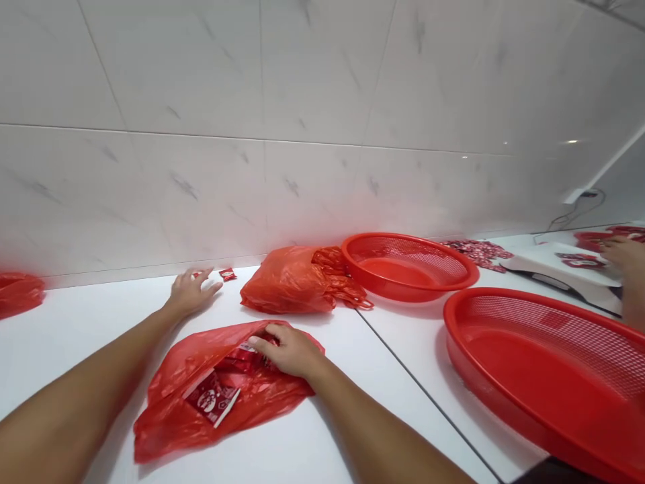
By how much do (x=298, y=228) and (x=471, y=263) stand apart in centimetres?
48.5

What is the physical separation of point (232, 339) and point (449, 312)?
1.255 ft

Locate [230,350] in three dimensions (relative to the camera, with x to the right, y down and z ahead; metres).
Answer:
(-0.144, 0.223, 0.315)

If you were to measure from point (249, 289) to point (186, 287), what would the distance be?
0.168 metres

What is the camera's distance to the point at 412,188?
0.728m

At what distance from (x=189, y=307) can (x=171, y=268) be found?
0.229 metres

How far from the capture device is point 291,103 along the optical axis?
0.433 m

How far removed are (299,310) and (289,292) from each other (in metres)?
0.087

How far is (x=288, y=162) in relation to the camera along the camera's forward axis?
1.659 ft

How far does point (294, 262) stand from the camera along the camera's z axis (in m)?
0.464

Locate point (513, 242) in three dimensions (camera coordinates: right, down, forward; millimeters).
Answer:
(950, 6, 1170)

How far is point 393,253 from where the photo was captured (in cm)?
84.3

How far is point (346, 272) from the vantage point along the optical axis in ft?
2.084

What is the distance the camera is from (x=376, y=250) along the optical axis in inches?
33.46

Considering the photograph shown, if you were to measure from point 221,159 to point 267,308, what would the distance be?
1.462 feet

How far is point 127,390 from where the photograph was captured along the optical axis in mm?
251

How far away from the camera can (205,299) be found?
0.454 m

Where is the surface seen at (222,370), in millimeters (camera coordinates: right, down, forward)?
(-167, 281, 335)
